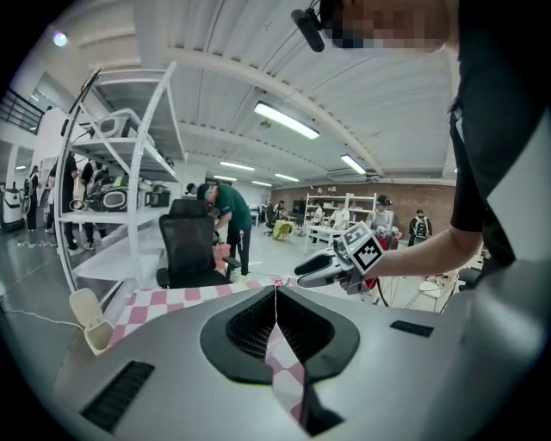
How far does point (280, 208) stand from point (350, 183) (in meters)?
2.756

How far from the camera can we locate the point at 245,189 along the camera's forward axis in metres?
4.988

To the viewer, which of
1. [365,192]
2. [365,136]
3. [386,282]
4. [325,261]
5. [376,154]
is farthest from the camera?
[365,192]

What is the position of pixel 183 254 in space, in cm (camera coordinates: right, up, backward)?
(-80.8, -29.4, -100.4)

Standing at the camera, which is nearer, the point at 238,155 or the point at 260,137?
the point at 260,137

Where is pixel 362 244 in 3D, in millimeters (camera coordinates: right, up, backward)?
(169, -44, -222)

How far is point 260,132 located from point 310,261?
324.1 centimetres

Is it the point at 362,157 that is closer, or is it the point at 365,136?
the point at 365,136

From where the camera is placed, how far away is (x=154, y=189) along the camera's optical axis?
1.100 metres

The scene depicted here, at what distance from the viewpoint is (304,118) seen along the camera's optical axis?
1.980 m

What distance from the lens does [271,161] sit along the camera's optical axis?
4.363 m

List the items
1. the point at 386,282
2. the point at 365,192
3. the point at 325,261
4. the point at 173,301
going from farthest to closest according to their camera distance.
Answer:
the point at 365,192
the point at 386,282
the point at 173,301
the point at 325,261

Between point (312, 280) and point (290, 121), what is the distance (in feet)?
7.155

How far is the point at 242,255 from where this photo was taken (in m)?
1.693

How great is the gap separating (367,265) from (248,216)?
1.552 meters

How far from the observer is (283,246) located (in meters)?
3.690

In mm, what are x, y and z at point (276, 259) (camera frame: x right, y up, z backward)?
(49, -846, -2813)

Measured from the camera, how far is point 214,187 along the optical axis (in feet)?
4.850

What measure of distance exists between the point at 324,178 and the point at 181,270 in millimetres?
5118

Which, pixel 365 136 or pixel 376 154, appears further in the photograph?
pixel 376 154

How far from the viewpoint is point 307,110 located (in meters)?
1.563

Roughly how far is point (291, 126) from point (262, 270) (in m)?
2.517

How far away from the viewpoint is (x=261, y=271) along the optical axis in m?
2.235
